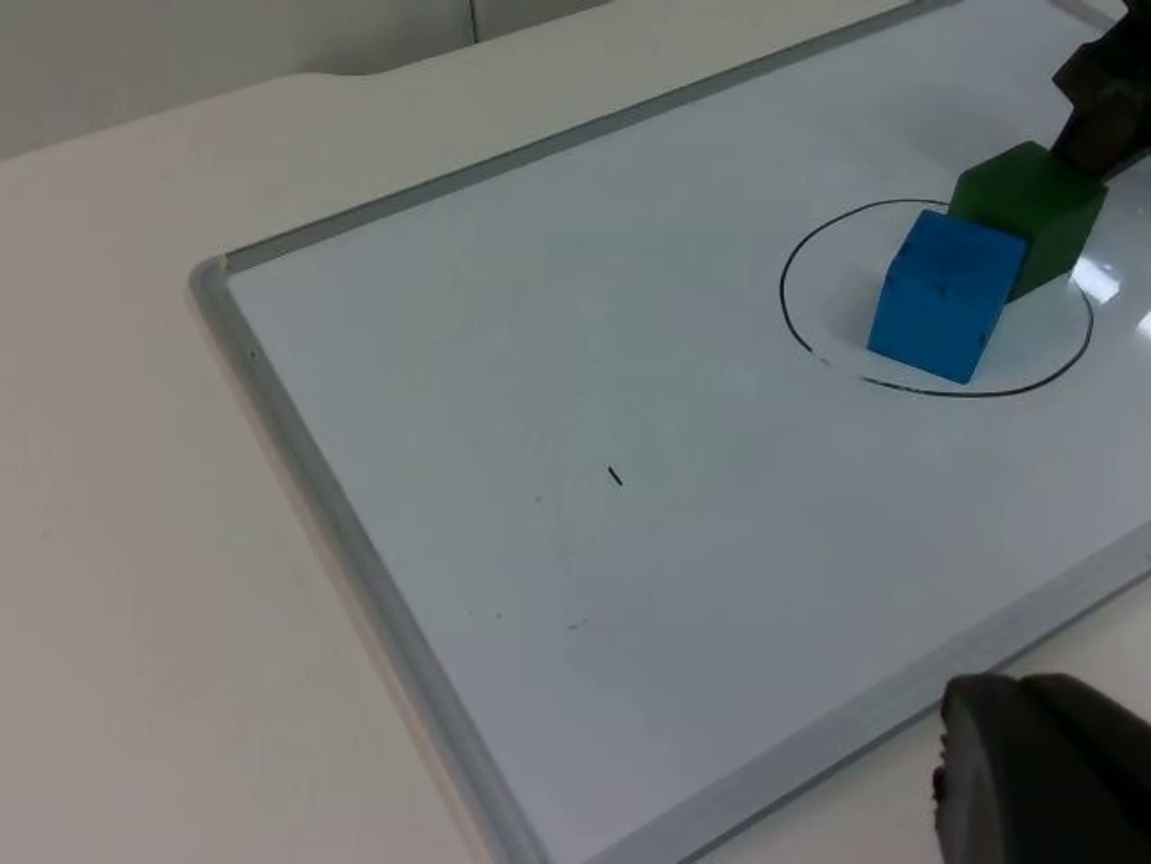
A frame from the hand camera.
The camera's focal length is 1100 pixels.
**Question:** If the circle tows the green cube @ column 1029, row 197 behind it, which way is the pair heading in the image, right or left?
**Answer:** Left

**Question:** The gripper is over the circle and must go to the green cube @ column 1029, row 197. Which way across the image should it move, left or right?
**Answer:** Right

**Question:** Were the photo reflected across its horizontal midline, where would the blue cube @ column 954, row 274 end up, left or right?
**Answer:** Right

